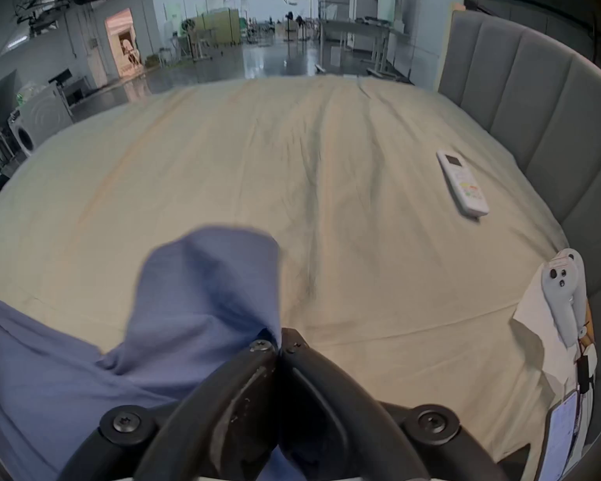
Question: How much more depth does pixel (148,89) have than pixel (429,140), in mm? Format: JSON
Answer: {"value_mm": 2200}

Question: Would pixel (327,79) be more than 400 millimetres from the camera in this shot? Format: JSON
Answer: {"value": true}

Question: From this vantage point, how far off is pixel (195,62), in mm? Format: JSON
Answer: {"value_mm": 3423}

